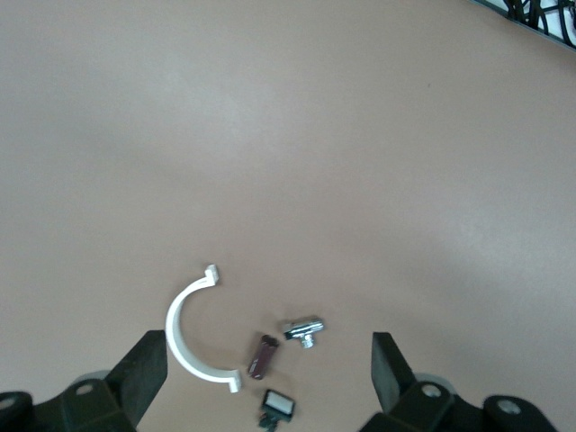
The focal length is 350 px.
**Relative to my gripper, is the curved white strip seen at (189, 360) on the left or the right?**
I'd say left.

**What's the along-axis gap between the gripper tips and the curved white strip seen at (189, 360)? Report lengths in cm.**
The curved white strip seen at (189, 360) is 36.6 cm ahead.

